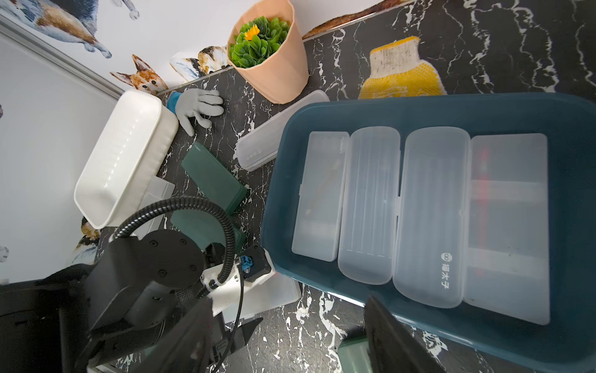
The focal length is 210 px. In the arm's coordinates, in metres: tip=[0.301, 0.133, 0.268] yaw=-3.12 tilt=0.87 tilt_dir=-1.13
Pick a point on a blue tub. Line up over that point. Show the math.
Blue tub: at (514, 338)
Going straight down, the gripper lands at: (359, 276)
Gap right in the image: about 0.146 m
Gap up in the image: about -0.048 m
Image right, in the arm's axes = (cos(yaw), sin(yaw)) = (cos(-3.12), sin(-3.12)) = (-1.000, -0.022)
Image up, in the arm's axes = (-sin(yaw), cos(yaw)) = (0.022, -1.000)
Move = gap right * image right + gap up * image up = 0.146 * (-1.000, -0.022) + (-0.048) * (0.022, -1.000) = (-0.147, 0.045) m
Target = tip + move = (0.301, 0.133) + (-0.147, 0.045) = (0.154, 0.178) m
Distance to move = sqrt((-0.147)^2 + 0.045^2) = 0.154 m
Lined up before the move (within 0.02 m)? 0.154 >= 0.02, so no
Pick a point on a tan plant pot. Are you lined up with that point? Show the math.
Tan plant pot: at (278, 78)
Going straight down, the gripper lands at: (359, 276)
Gap right in the image: about -0.106 m
Gap up in the image: about 0.310 m
Image right, in the arm's axes = (cos(yaw), sin(yaw)) = (cos(-3.12), sin(-3.12)) = (-1.000, -0.022)
Image up, in the arm's axes = (-sin(yaw), cos(yaw)) = (0.022, -1.000)
Move = gap right * image right + gap up * image up = -0.106 * (-1.000, -0.022) + 0.310 * (0.022, -1.000) = (0.113, -0.308) m
Target = tip + move = (0.301, 0.133) + (0.113, -0.308) = (0.414, -0.175) m
Distance to move = sqrt(0.113^2 + (-0.308)^2) = 0.328 m
Lined up (within 0.02 m)? 0.328 >= 0.02, so no
